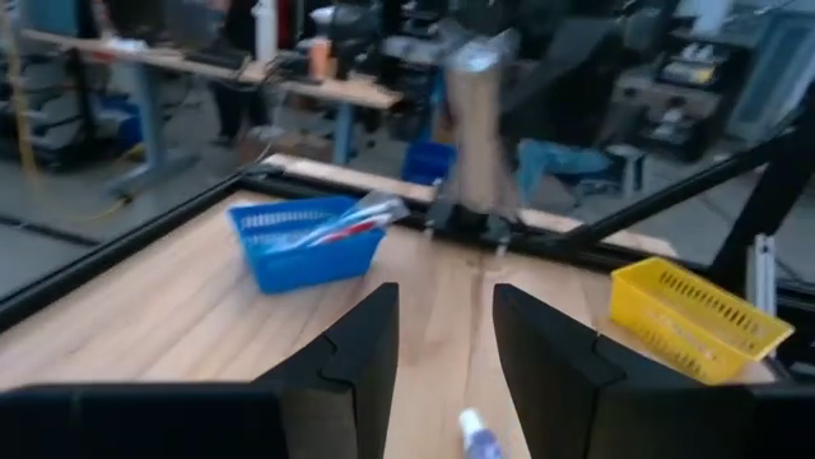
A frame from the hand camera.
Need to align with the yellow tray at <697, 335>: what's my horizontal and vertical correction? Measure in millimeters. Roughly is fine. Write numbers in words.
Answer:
right: two hundred eighty-four millimetres, then down: one hundred eighty-eight millimetres
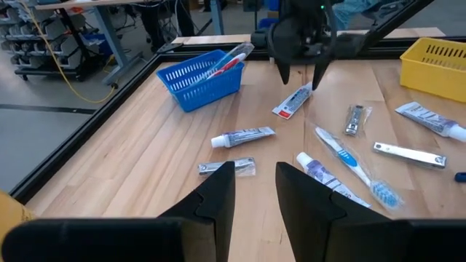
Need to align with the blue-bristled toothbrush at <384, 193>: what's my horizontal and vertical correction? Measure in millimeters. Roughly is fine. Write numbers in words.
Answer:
right: one hundred sixty-six millimetres, then down: one hundred seven millimetres
